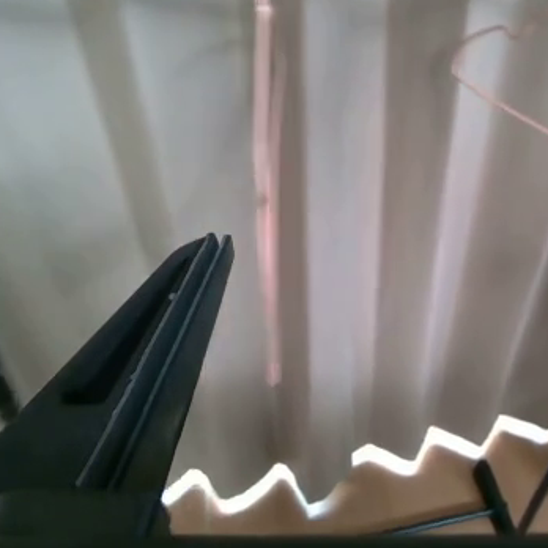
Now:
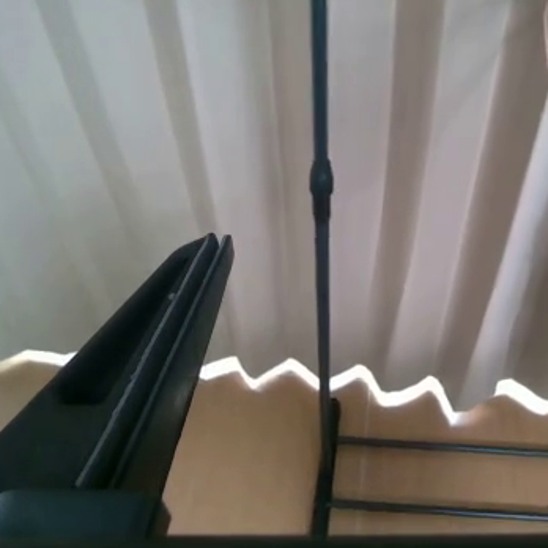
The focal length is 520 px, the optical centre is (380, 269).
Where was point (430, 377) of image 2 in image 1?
[278, 464]
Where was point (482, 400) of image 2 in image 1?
[342, 477]
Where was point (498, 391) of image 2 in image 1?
[356, 461]
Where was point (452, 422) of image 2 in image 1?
[311, 515]
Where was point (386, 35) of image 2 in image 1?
[83, 106]
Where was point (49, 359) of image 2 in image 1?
out of view
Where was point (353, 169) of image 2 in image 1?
[98, 272]
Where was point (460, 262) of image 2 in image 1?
[273, 348]
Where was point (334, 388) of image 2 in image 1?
[166, 505]
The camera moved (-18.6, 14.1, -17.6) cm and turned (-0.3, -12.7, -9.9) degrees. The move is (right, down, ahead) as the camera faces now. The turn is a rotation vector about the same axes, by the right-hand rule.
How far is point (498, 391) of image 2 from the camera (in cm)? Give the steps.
Match in image 1: (356, 461)
Lens distortion: small
Without the rotation = (356, 461) rotated by (0.3, 12.7, 9.9) degrees = (439, 462)
Disparity in y = 462 - 391 = 71 px
Pixels from centre = 462 - 269 = 193 px
Depth = (focal length * move down - pixels from centre * move ahead) / disparity = (520 * 14.1 - 193 * (-17.6)) / 71 = (7332 - (-3396.8)) / 71 = 10728.8 / 71 = 151.1 cm
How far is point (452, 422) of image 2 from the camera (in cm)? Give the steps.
Match in image 1: (311, 515)
Lens distortion: small
Without the rotation = (311, 515) rotated by (0.3, 12.7, 9.9) degrees = (386, 503)
Disparity in y = 503 - 422 = 81 px
Pixels from centre = 503 - 269 = 234 px
Depth = (focal length * move down - pixels from centre * move ahead) / disparity = (520 * 14.1 - 234 * (-17.6)) / 81 = (7332 - (-4118.4)) / 81 = 11450.4 / 81 = 141.4 cm
